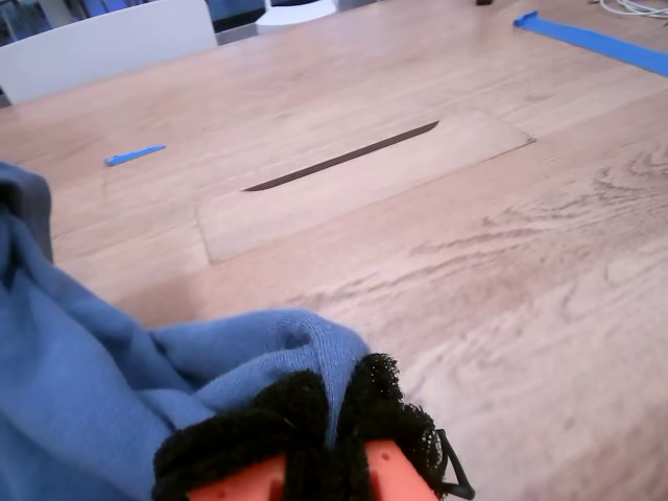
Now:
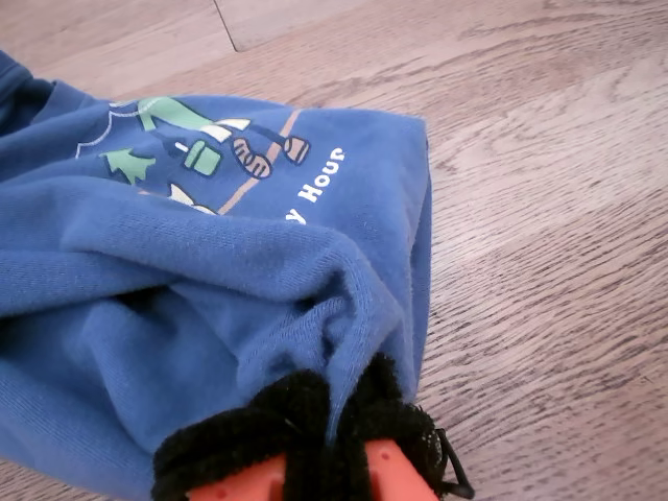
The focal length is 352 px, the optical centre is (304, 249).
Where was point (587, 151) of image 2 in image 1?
[552, 381]
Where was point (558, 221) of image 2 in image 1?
[540, 476]
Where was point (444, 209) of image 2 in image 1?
hidden
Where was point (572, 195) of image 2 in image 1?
[548, 440]
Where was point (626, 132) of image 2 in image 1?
[588, 356]
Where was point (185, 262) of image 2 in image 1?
out of view
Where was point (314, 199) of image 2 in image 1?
hidden
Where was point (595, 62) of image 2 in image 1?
[541, 278]
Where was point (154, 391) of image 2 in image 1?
out of view
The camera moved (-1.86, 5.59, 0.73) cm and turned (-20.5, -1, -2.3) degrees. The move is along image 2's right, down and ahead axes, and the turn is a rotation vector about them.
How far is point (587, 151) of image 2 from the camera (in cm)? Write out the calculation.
Match in image 1: (552, 381)
Lens distortion: small
Without the rotation = (552, 381) rotated by (20.5, 1, 2.3) degrees = (541, 259)
Shift in y = 259 - 151 = 108 px
Pixels from centre = 259 - 249 = 10 px
Depth = (focal length · move down - pixels from centre · move ahead) / shift = (352 · 5.59 - 10 · 0.73) / 108 = (1967.68 - 7.3) / 108 = 1960.38 / 108 = 18.2 cm
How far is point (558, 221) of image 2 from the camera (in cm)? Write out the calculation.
Match in image 1: (540, 476)
Lens distortion: small
Without the rotation = (540, 476) rotated by (20.5, 1, 2.3) degrees = (508, 335)
Shift in y = 335 - 221 = 114 px
Pixels from centre = 335 - 249 = 86 px
Depth = (focal length · move down - pixels from centre · move ahead) / shift = (352 · 5.59 - 86 · 0.73) / 114 = (1967.68 - 62.78) / 114 = 1904.9 / 114 = 16.7 cm
